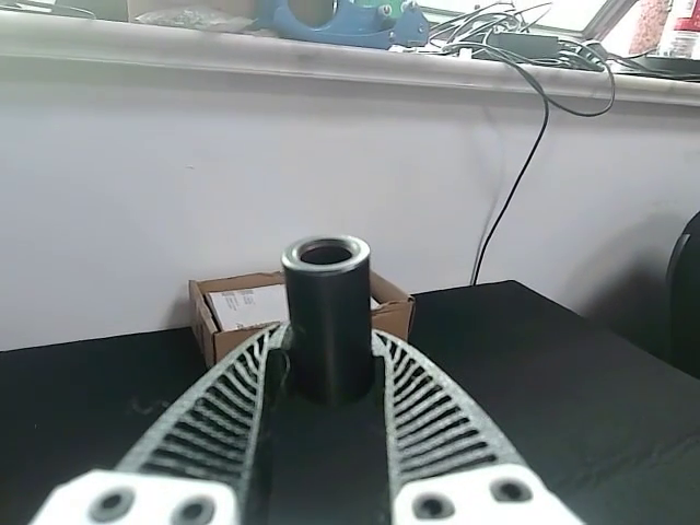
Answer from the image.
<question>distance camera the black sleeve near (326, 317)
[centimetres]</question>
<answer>about 11.2 cm</answer>
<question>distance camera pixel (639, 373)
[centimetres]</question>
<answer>about 45.5 cm</answer>
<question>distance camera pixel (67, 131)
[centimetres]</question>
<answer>about 40.2 cm</answer>
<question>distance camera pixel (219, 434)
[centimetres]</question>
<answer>about 9.3 cm</answer>
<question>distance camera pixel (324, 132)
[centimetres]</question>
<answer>about 48.7 cm</answer>
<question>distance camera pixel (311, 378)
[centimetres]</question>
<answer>about 11.9 cm</answer>
